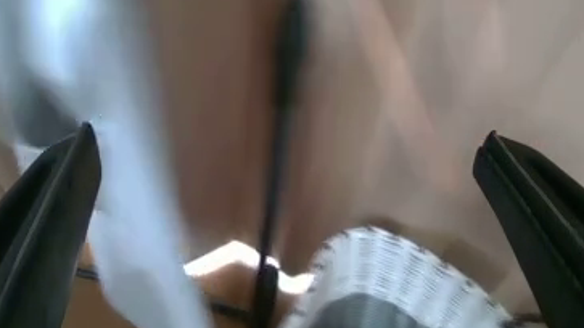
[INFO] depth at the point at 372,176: 847 mm.
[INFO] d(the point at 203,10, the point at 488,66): 346 mm.
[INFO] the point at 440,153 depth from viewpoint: 792 mm.
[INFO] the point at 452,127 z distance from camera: 742 mm.
